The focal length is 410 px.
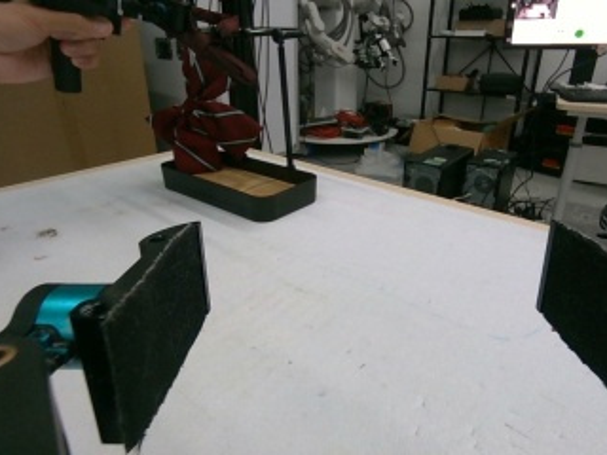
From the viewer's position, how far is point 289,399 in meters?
0.229

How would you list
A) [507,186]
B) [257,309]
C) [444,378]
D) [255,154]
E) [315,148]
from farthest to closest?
[315,148]
[507,186]
[255,154]
[257,309]
[444,378]

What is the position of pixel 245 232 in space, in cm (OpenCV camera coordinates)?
(-5.8, 0.5, 42.2)

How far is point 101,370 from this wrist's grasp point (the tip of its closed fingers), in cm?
6.9

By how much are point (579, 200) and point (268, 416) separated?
8.202ft

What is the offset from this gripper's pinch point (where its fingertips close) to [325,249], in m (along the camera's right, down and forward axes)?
(0.005, 0.014, 0.276)

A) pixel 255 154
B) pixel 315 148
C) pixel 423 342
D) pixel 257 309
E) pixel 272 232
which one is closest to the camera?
pixel 423 342

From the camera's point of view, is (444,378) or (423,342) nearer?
(444,378)

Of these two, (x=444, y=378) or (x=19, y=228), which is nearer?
(x=444, y=378)

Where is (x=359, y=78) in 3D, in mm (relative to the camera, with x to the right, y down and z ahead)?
(481, -1270, 3485)

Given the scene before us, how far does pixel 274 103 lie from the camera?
2.329m

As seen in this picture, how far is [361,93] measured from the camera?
3553mm

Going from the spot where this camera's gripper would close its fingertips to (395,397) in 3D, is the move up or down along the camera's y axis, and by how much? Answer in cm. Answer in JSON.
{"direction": "down", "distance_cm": 8.9}

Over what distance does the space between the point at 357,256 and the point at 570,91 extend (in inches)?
52.37

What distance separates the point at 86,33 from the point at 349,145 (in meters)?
2.777

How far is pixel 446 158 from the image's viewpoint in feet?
5.569

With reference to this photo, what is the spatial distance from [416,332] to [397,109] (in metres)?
3.451

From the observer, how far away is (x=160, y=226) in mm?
439

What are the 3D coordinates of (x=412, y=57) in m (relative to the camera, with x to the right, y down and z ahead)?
(0.878, -1.364, 3.248)

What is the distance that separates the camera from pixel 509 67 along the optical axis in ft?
9.260

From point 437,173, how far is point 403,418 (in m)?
1.500

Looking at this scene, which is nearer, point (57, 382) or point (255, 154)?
point (57, 382)

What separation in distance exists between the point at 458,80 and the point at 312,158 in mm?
1173

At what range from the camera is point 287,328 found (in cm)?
28.3

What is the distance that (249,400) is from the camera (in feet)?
0.751

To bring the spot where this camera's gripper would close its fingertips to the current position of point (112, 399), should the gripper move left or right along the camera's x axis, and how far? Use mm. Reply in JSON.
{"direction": "left", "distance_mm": 45}

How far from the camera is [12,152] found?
1598 millimetres
